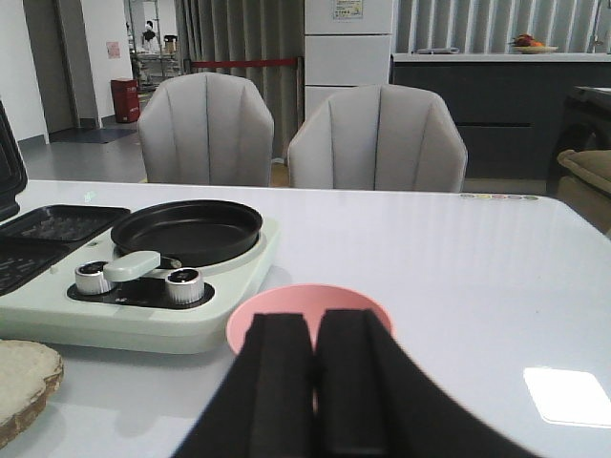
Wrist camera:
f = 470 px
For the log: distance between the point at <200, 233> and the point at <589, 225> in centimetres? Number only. 59.0
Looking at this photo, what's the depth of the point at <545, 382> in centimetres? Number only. 39.9
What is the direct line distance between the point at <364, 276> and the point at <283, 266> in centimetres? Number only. 10.5
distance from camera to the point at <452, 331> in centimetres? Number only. 46.9
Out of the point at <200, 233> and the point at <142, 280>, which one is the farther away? point at <200, 233>
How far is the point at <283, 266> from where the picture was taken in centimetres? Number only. 60.6
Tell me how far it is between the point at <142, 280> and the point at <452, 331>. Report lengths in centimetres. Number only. 30.3
